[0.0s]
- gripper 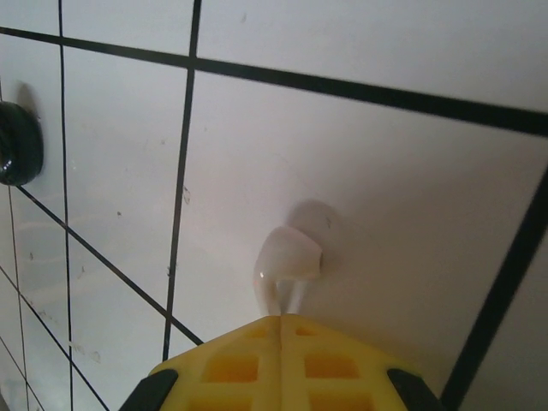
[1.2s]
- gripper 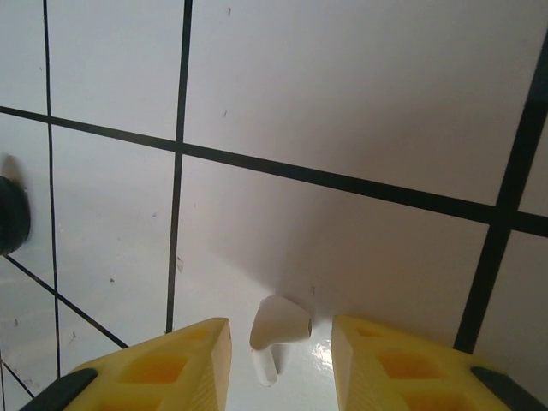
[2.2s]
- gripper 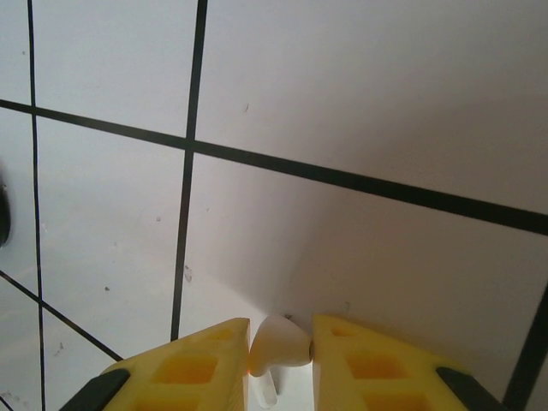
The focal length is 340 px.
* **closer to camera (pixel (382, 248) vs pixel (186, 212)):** Pixel (382, 248)
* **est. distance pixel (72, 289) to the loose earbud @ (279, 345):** 11.9 centimetres
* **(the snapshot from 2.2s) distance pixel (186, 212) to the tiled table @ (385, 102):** 7.1 centimetres
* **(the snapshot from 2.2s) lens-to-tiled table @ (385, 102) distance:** 7.7 centimetres
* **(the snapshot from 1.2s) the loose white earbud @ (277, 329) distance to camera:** 9.8 centimetres
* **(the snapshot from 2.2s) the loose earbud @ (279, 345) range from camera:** 9.3 centimetres
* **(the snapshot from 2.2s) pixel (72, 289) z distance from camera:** 16.1 centimetres
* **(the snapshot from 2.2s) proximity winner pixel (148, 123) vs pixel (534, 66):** Pixel (534, 66)
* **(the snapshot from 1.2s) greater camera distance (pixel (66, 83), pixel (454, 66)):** Pixel (66, 83)
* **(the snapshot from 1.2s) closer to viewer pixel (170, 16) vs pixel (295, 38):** Pixel (295, 38)
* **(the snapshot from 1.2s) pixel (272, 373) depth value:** 10.6 centimetres
